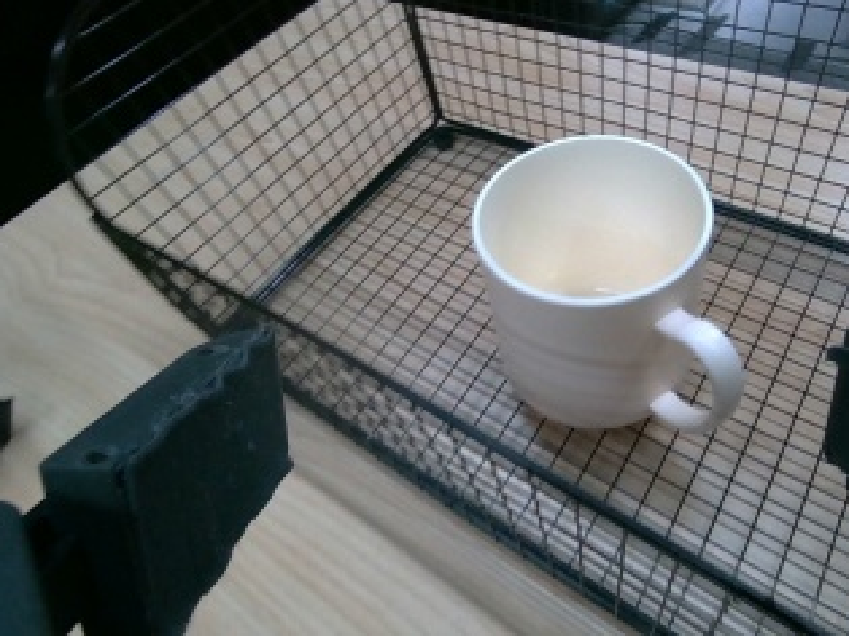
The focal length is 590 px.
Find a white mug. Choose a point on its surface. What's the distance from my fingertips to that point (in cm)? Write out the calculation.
Where the fingertips would meet: at (552, 346), depth ≈ 11.2 cm
White mug: at (591, 219), depth ≈ 24.6 cm
Ahead = object depth - fingertip depth = 24.6 - 11.2 = 13.4 cm
Right of the fingertips ≈ 2.7 cm
Down from the fingertips ≈ -4.5 cm
Distance = sqrt(ahead^2 + right^2 + down^2) = sqrt(13.4^2 + 2.7^2 + (-4.5)^2) = 14.4 cm
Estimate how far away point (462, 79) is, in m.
0.438
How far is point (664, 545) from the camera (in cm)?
12.9
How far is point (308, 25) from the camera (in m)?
0.538
